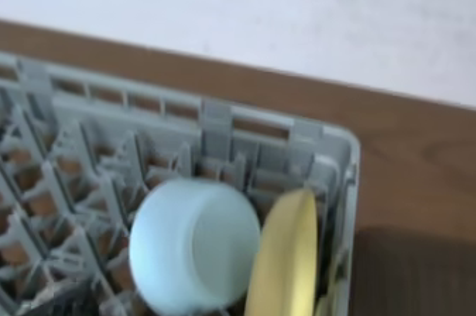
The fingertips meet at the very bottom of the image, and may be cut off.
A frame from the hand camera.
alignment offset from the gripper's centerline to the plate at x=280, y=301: left: 0.5 inches, down: 4.3 inches
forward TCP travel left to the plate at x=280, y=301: 4.6 inches
